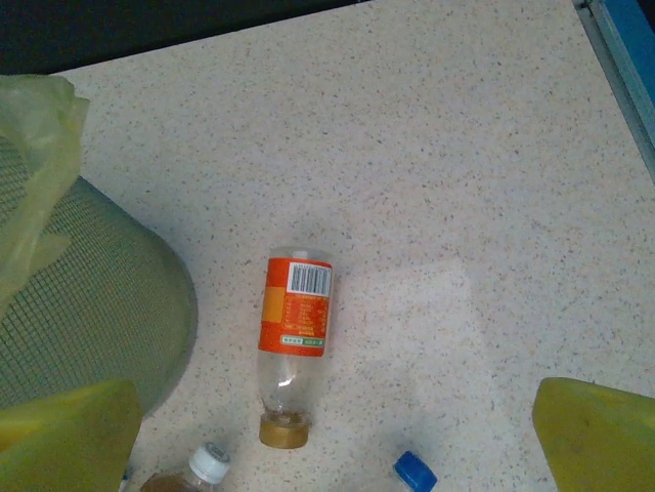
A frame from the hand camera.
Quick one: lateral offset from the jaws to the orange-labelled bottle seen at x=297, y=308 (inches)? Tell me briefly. It's 1.1 in left.
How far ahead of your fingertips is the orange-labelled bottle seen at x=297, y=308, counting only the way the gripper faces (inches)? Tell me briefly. 7.6 in more.
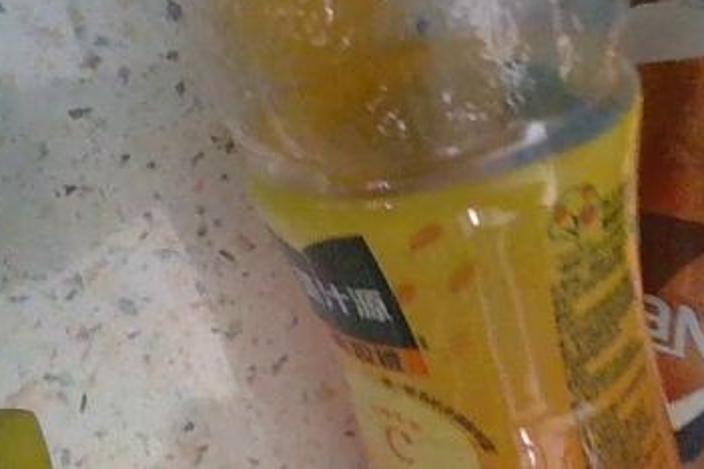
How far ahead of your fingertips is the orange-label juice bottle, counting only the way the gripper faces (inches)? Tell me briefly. 0.7 in more.
